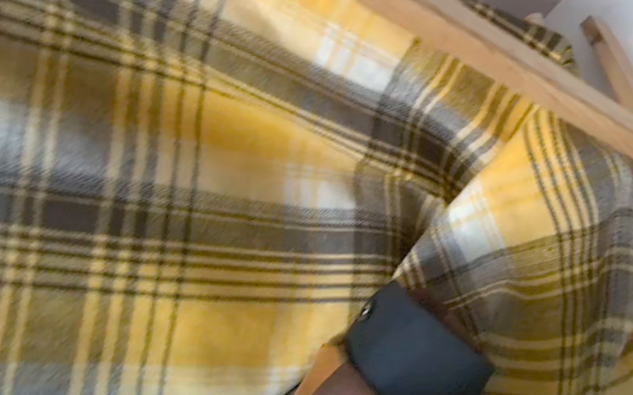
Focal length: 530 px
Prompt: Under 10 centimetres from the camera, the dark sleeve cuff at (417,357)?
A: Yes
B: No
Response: B

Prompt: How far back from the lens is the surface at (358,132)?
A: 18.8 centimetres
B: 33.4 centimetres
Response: B

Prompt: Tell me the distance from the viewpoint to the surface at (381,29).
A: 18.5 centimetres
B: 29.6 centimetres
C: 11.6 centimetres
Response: B

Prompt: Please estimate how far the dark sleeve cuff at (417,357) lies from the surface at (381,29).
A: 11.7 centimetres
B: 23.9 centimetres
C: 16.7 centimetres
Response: C

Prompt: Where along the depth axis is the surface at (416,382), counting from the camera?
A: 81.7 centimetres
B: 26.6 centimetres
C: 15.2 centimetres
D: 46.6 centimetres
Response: B

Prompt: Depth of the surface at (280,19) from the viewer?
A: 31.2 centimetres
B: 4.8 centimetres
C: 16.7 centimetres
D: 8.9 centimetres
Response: A

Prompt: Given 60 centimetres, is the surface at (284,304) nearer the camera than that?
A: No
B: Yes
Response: B

